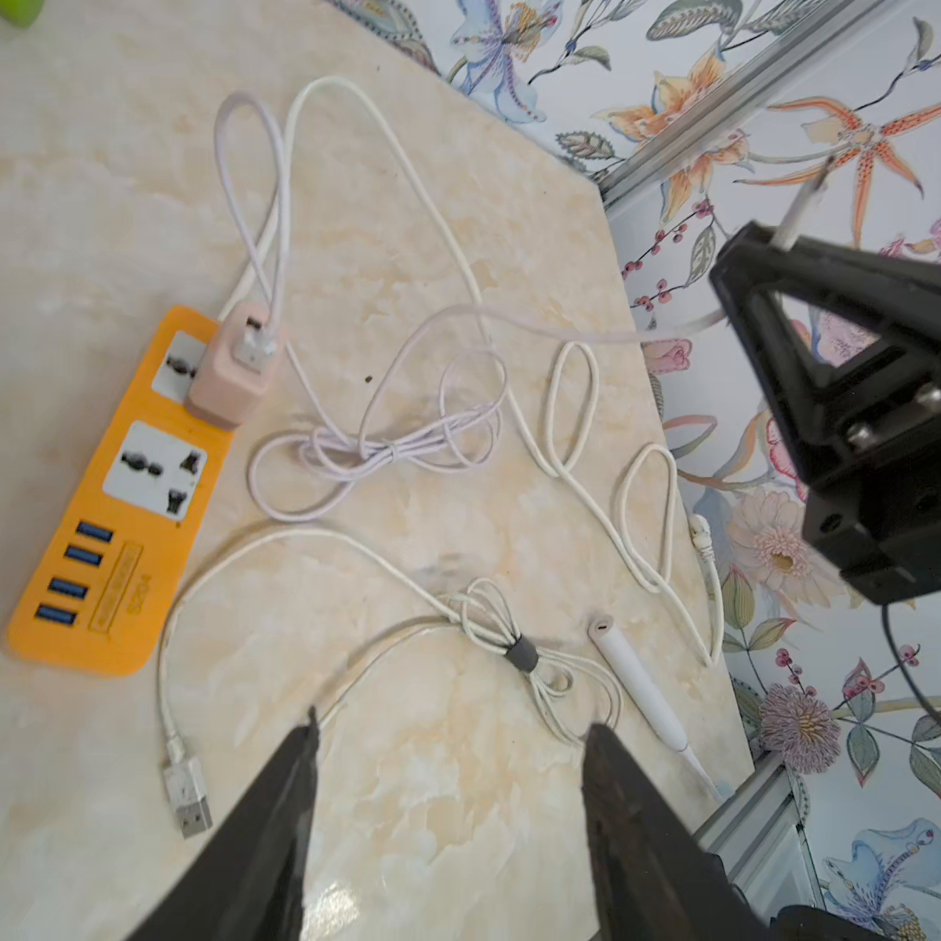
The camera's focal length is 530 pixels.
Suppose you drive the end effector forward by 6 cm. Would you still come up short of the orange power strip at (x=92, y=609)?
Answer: Yes
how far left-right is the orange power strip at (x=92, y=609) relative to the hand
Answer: Roughly 13.9 cm to the left.
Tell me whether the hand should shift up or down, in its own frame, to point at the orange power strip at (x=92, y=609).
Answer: Shift down.
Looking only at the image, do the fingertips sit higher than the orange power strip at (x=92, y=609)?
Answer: No.
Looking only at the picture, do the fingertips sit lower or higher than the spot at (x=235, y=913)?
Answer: In the picture, the fingertips appear higher than the spot at (x=235, y=913).
